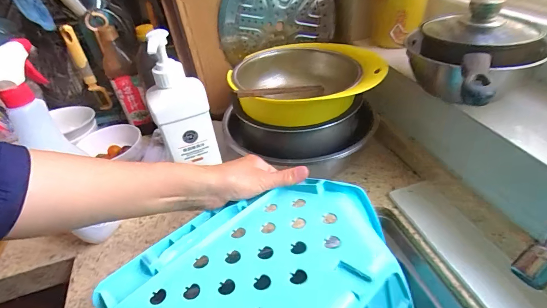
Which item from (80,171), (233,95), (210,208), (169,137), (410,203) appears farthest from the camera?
(233,95)

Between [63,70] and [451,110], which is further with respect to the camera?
[63,70]

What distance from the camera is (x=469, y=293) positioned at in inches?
15.65

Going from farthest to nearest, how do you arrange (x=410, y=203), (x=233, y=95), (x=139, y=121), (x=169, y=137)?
(x=139, y=121), (x=233, y=95), (x=410, y=203), (x=169, y=137)

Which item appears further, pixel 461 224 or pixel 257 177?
pixel 461 224

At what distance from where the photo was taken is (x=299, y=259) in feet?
1.008

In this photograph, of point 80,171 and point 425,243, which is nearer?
point 80,171

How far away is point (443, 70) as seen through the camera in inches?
17.16

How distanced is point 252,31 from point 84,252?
506 millimetres

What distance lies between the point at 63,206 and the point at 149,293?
11.8 centimetres

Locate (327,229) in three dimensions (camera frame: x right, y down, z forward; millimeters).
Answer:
(56, 79, 333)

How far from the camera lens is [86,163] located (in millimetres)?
322

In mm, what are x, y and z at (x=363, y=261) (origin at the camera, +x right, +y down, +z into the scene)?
(82, 98, 291)

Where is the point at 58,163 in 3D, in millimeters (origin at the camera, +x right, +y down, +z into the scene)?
(-209, 9, 310)

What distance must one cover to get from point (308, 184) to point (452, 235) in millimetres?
249

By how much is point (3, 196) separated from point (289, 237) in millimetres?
258

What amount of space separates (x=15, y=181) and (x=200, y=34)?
0.456 meters

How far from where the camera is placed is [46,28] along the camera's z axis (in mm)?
621

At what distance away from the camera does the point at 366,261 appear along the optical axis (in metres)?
0.290

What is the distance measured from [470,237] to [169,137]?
456mm

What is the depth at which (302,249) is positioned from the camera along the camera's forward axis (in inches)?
12.49

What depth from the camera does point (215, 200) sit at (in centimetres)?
37.1

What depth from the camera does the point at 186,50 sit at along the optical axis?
0.660 meters
